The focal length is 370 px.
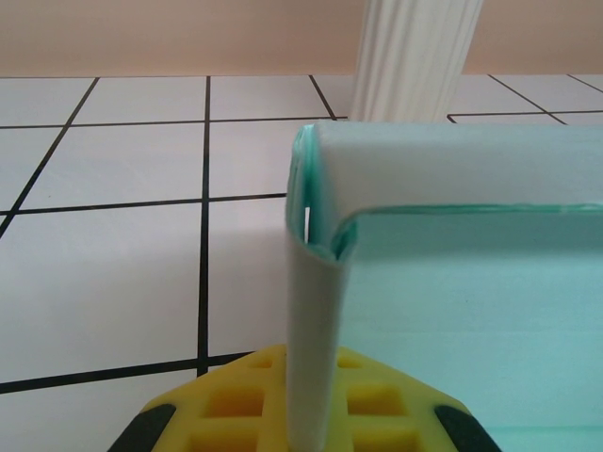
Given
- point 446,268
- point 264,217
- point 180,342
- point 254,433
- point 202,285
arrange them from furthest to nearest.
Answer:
point 264,217 > point 202,285 > point 180,342 > point 446,268 > point 254,433

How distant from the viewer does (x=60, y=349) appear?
138 mm

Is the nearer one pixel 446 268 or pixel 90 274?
pixel 446 268

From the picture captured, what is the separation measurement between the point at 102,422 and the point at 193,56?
352 millimetres

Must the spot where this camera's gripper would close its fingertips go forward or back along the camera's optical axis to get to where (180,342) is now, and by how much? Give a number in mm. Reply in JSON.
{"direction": "forward", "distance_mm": 50}

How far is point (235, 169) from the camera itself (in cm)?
23.7

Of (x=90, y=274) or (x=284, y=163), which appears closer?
(x=90, y=274)

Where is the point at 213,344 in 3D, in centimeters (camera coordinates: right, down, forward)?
(-3.3, 4.5, 14.3)

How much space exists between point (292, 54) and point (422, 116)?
23.6cm

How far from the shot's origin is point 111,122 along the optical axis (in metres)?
0.276

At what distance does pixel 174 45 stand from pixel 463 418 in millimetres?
404

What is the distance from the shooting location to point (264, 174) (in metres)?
0.233

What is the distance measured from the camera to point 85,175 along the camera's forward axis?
0.731 feet

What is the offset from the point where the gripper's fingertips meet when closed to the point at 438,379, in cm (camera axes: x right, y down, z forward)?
(3.6, 0.7, 0.7)

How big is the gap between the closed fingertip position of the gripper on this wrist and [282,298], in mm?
68

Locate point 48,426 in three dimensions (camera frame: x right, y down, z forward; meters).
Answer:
(-0.080, 0.063, 0.118)

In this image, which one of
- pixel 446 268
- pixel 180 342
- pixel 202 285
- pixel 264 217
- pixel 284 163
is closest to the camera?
pixel 446 268

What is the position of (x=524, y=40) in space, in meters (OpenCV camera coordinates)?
(0.258, -0.215, 0.424)

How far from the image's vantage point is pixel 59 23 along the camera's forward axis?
341 millimetres

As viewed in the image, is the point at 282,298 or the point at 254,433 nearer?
the point at 254,433

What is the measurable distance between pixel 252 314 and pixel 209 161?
0.125 metres

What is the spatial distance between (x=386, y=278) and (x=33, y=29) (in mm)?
419

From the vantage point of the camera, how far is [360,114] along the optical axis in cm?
21.8

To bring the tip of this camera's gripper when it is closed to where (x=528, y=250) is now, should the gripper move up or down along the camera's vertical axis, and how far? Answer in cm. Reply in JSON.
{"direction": "up", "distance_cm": 3.0}

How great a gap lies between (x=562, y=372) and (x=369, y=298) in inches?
2.53

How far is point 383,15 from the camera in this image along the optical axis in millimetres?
178

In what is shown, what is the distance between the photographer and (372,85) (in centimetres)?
20.2
